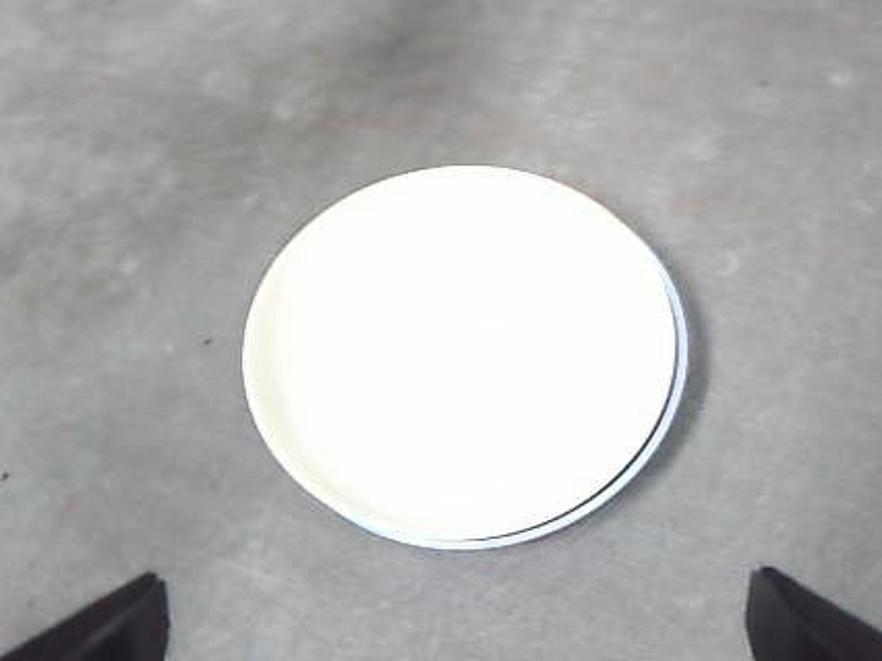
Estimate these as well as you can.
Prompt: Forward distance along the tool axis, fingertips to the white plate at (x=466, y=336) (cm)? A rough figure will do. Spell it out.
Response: thirty-four centimetres

